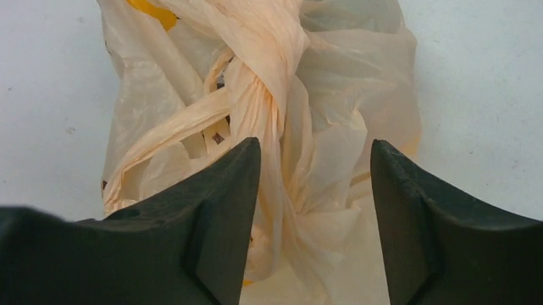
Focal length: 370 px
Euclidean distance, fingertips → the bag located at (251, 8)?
68 mm.

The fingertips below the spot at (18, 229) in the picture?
No.

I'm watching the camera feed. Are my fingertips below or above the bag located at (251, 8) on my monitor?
Below.

